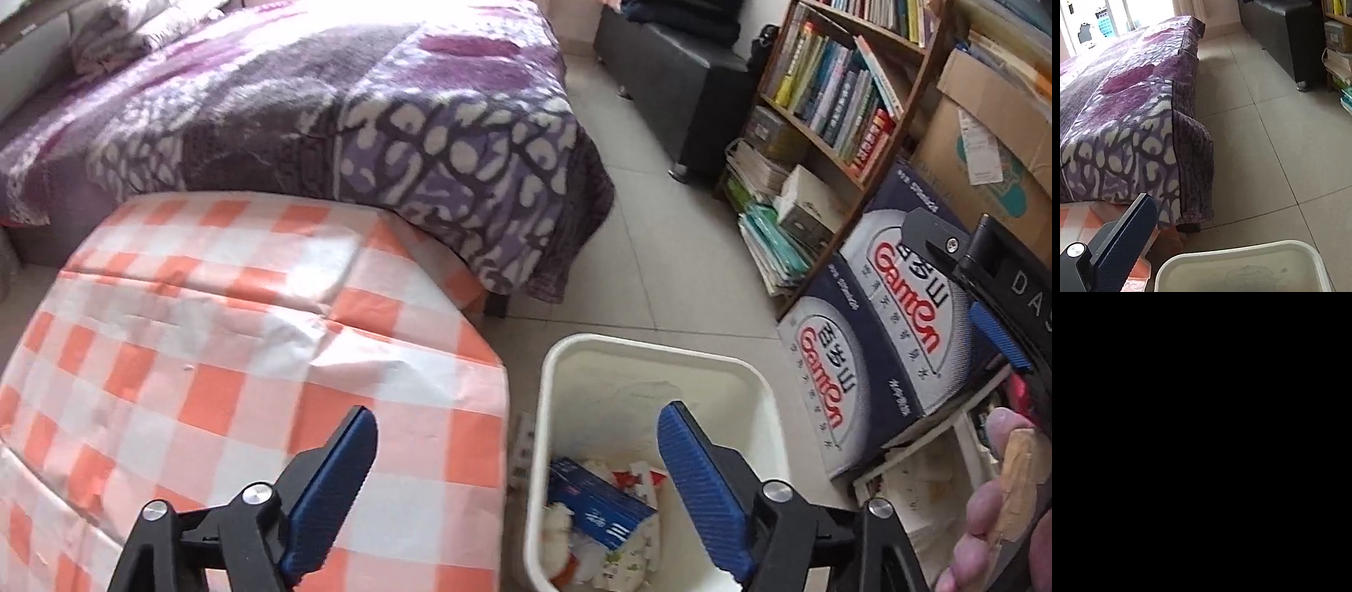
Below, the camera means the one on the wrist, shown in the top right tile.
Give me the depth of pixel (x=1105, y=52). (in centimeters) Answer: 132.8 centimeters.
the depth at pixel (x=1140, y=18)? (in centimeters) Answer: It's roughly 230.8 centimeters from the lens.
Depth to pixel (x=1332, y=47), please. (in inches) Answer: 33.7 inches, roughly.
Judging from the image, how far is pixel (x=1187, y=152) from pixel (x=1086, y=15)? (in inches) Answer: 102.9 inches
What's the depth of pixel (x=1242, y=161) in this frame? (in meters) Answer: Roughly 0.871 meters from the viewpoint.
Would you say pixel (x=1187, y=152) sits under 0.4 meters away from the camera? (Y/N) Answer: N
